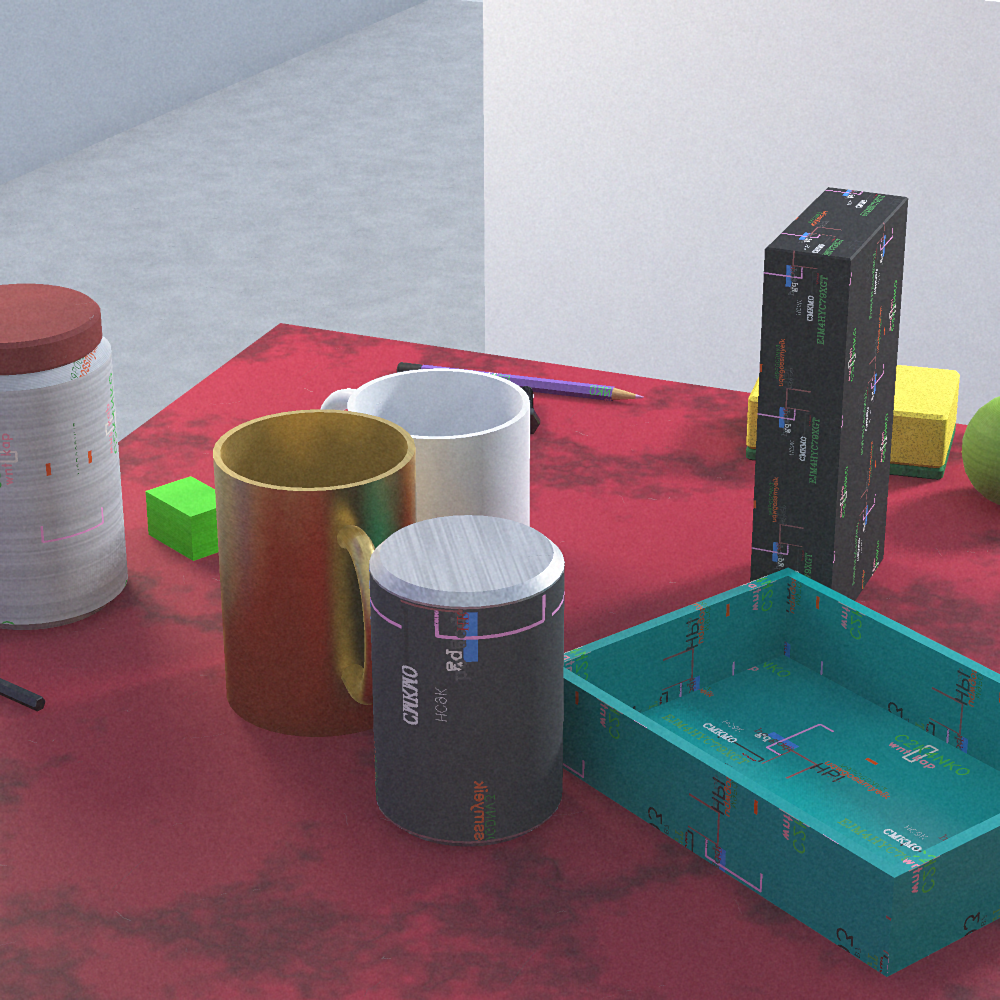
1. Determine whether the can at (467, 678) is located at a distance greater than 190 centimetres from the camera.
No.
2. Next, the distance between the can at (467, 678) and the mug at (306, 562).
10.9 centimetres.
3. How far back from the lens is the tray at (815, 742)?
102.7 centimetres.
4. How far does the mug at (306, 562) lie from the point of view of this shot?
100.4 centimetres.
